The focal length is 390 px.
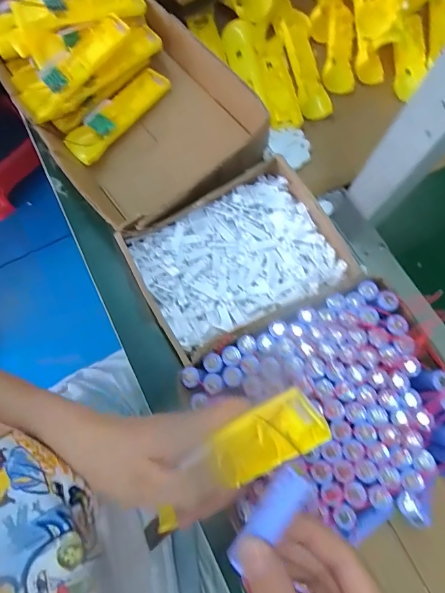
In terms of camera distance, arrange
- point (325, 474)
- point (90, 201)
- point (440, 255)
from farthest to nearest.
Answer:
point (440, 255) → point (90, 201) → point (325, 474)

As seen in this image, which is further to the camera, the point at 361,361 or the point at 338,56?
the point at 338,56

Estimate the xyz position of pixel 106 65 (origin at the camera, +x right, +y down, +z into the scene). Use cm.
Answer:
(-15.4, -30.7, 47.4)

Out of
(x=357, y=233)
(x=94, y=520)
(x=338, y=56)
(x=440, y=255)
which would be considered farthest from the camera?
(x=440, y=255)

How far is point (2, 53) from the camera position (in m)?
0.498

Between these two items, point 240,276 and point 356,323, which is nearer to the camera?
point 356,323

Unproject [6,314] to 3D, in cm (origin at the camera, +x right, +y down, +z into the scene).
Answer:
(-63.4, 5.0, 109.1)

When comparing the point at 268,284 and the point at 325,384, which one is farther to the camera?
the point at 268,284

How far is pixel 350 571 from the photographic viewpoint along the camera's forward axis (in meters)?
0.236

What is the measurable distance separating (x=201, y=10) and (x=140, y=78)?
0.500ft

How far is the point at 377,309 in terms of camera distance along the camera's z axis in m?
0.391

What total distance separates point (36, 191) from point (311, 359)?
1245 mm

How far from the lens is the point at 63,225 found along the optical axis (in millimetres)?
1125

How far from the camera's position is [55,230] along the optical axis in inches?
44.32

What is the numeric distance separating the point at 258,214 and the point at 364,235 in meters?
0.139

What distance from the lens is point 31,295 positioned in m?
1.100

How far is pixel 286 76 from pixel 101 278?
377 millimetres

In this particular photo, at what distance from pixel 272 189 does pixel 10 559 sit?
0.395m

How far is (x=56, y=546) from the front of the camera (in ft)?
0.841

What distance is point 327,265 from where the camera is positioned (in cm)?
42.8

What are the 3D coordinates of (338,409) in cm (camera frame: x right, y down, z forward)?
(10.4, 10.0, 37.0)

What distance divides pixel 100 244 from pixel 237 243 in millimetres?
189

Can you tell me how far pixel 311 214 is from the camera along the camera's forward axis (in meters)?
0.438
